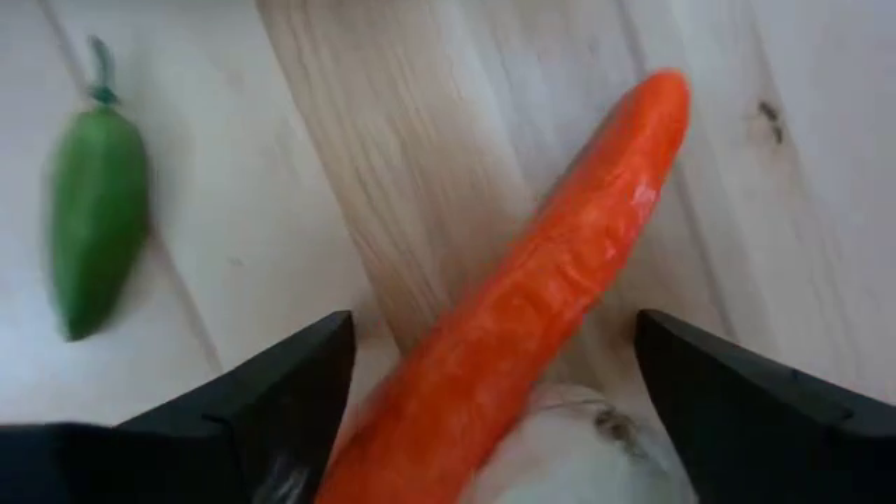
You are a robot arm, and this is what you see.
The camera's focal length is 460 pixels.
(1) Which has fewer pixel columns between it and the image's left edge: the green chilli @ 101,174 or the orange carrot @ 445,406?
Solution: The green chilli.
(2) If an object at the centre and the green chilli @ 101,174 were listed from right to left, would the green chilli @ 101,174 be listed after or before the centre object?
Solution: After.
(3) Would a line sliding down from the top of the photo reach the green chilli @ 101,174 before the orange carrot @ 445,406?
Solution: Yes.
